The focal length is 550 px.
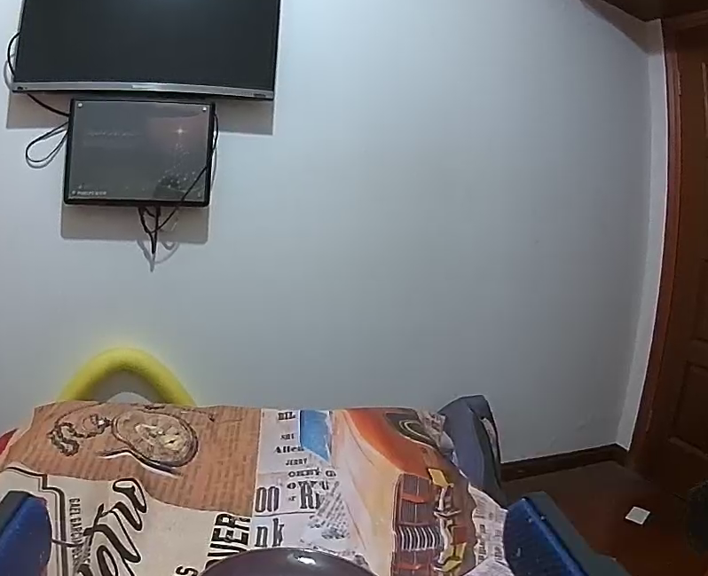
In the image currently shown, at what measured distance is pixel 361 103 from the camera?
160.3 centimetres

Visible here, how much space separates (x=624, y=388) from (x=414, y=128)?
1507mm

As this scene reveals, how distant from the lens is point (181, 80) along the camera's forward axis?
132.4cm

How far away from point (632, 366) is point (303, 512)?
207.9 cm

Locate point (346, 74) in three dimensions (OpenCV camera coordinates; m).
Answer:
(-0.008, -0.650, 1.573)

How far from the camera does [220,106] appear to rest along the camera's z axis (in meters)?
1.45

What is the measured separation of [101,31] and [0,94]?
1.089 ft

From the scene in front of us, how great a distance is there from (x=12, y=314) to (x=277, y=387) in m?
0.81

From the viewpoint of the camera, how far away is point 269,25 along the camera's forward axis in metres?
1.40

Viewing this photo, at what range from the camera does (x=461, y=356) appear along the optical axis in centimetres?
185.1

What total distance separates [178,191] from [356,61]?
0.68 meters

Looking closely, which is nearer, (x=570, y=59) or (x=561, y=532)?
(x=561, y=532)

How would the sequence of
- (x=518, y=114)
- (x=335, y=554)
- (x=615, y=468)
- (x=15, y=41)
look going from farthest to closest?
(x=615, y=468)
(x=518, y=114)
(x=15, y=41)
(x=335, y=554)

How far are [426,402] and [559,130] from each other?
1121mm

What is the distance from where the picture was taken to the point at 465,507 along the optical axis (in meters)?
0.68

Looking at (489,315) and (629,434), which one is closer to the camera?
(489,315)

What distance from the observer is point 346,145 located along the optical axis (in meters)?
1.60

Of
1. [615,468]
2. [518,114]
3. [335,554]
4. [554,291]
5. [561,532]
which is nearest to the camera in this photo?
[561,532]

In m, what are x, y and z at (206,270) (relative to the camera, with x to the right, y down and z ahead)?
(-0.410, -0.053, 1.488)

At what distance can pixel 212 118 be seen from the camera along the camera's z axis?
4.488 feet

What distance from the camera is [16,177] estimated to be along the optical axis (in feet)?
4.10

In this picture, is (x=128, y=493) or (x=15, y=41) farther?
(x=15, y=41)

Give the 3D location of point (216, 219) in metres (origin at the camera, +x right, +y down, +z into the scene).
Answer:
(-0.377, -0.194, 1.482)
